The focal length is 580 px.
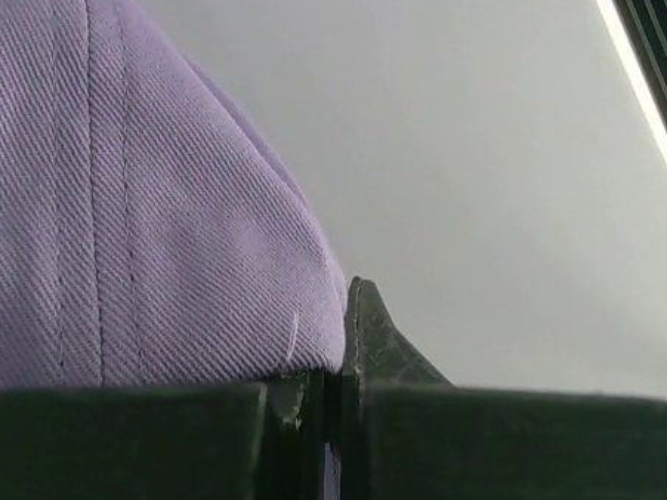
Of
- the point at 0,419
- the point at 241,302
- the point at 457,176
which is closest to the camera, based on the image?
the point at 0,419

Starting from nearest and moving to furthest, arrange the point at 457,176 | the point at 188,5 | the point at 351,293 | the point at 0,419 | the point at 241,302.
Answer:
the point at 0,419
the point at 241,302
the point at 351,293
the point at 188,5
the point at 457,176

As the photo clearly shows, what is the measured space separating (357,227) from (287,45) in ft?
0.797

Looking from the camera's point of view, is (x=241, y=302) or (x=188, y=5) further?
(x=188, y=5)

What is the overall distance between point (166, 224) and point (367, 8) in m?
0.655

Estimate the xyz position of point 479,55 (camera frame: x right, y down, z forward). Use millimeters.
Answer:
(182, -241, 703)

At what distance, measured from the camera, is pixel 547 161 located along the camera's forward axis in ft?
2.430

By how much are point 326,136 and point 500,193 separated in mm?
239

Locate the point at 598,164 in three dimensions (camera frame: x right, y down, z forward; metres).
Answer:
(0.346, -0.111, 0.743)

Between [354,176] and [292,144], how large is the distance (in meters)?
0.089

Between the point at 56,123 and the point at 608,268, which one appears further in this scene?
the point at 608,268

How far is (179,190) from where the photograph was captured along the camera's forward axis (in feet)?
0.337

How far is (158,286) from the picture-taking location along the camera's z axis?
0.315 feet

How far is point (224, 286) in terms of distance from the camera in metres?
0.098

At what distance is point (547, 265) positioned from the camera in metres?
0.777

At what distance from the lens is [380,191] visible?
0.743 m

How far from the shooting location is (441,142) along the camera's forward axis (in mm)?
729

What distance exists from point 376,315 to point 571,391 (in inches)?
31.80

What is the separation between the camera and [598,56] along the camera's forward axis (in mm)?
709

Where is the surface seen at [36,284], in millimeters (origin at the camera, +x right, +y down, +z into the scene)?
(-47, 5, 93)

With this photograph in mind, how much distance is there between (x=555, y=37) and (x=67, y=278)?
0.736m

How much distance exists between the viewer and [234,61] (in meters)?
0.695

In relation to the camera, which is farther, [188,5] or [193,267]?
[188,5]
